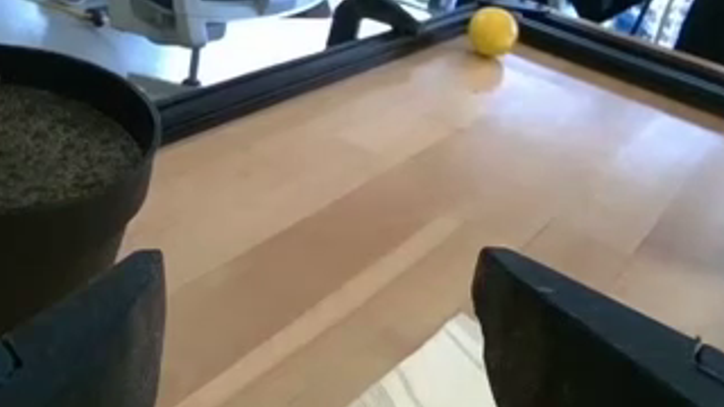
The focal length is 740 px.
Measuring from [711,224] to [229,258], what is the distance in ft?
1.066

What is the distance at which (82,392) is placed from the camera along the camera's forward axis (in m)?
0.071

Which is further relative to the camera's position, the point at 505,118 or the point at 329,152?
the point at 505,118

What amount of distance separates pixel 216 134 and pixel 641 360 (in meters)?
0.398

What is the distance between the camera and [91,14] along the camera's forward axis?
272.6 centimetres

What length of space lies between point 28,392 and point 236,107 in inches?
16.84

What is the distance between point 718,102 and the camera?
700 mm

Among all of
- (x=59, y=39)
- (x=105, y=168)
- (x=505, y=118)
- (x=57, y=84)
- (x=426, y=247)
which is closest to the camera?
(x=105, y=168)

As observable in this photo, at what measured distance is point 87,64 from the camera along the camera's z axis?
0.260m

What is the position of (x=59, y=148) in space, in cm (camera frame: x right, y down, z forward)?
(-10.0, -1.8, 22.9)

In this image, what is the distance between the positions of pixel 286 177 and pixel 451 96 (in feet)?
0.707

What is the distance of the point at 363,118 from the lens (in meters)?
0.525

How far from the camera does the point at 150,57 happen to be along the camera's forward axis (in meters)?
2.385

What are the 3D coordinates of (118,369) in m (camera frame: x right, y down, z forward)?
(-0.028, 0.019, 0.082)

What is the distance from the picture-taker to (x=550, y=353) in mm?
87

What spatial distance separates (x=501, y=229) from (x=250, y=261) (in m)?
0.158

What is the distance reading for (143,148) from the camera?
238 millimetres

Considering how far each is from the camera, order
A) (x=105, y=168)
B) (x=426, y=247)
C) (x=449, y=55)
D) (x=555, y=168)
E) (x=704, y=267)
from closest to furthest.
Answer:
(x=105, y=168) < (x=426, y=247) < (x=704, y=267) < (x=555, y=168) < (x=449, y=55)

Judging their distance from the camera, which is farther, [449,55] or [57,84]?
[449,55]

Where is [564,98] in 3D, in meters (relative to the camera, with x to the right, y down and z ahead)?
(0.169, -0.091, 0.655)

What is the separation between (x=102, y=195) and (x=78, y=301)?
124mm

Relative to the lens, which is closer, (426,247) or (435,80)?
(426,247)

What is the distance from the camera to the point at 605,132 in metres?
0.609
